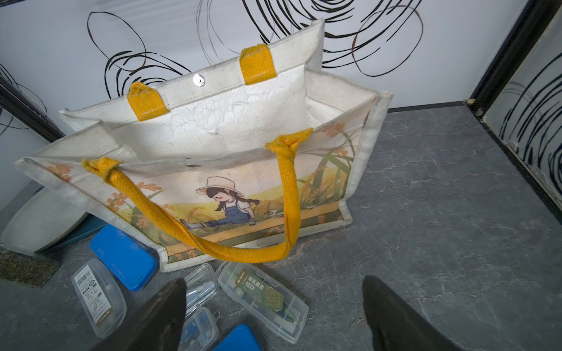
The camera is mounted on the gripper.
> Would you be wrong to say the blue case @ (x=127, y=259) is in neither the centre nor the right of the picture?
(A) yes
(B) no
B
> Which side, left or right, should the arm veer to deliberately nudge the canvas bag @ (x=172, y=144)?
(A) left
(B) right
A
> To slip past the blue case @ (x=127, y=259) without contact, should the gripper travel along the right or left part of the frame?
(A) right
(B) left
A
